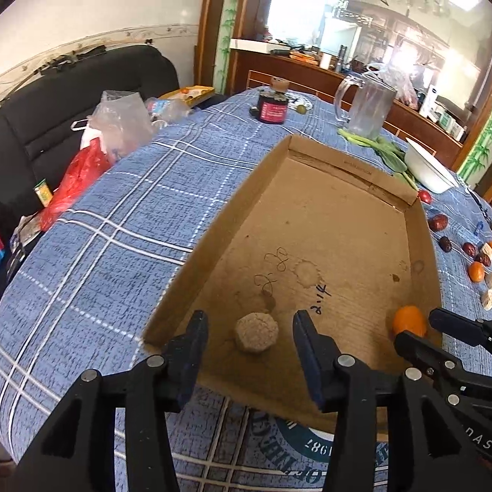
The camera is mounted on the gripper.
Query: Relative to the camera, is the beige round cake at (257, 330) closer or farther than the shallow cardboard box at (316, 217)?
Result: Closer
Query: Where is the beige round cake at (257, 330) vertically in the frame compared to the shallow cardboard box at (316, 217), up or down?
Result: Down
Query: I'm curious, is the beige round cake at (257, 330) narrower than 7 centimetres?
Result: Yep
